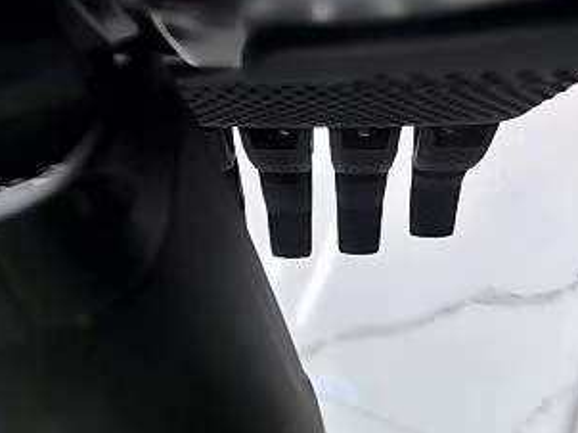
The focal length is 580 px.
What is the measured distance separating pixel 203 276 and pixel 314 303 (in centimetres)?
51.6

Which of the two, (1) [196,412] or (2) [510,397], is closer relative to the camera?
(1) [196,412]

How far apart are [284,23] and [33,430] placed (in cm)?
4.5

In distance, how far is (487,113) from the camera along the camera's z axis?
0.078m

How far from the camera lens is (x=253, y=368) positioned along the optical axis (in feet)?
0.205

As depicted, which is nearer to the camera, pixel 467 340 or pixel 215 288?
pixel 215 288

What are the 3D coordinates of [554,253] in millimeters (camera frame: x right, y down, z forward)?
(245, 34, 519)

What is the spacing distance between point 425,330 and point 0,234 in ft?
1.697

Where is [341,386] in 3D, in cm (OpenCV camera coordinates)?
(5.0, 16.3, 54.0)

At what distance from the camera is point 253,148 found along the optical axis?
0.118 meters

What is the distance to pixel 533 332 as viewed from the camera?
50.6cm

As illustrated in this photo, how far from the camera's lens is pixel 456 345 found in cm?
52.1

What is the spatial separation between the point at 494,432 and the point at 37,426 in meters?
0.516

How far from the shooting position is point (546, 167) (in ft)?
1.774

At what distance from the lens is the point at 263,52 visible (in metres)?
0.058

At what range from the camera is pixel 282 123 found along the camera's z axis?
0.082 meters

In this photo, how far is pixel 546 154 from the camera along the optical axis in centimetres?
54.4

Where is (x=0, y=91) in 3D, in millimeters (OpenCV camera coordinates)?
(-24, -10, 53)

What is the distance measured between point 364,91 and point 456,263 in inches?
19.51

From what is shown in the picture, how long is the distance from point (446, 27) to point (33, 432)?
54mm
